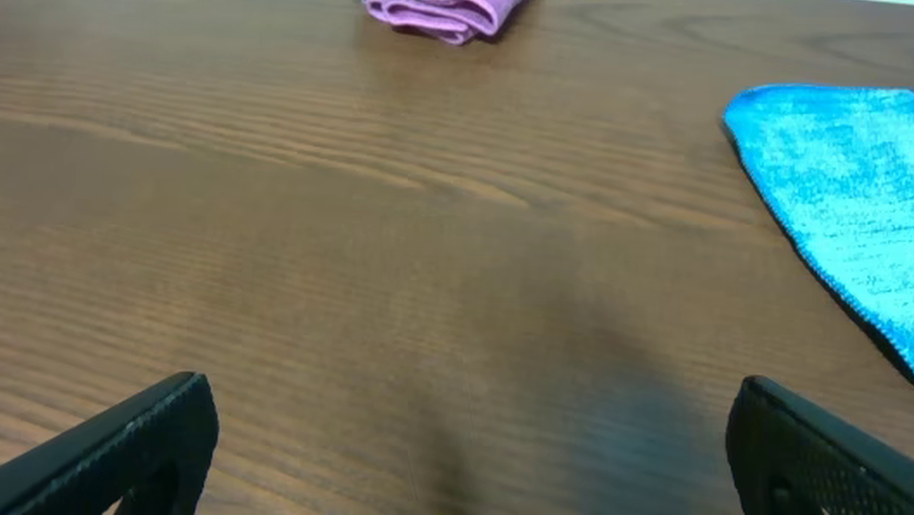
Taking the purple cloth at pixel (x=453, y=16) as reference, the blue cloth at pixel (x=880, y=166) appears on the right side in the photo.
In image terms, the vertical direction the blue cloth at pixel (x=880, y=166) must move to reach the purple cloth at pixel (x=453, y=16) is up.
